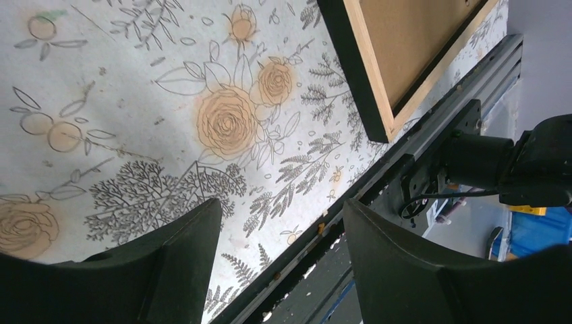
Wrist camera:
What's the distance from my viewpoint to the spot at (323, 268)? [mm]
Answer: 253mm
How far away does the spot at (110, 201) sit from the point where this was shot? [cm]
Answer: 14cm
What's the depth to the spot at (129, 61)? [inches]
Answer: 5in
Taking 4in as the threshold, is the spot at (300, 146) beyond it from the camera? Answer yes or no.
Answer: yes
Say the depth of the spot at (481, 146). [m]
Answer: 0.32m
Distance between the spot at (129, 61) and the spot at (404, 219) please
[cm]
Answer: 30cm
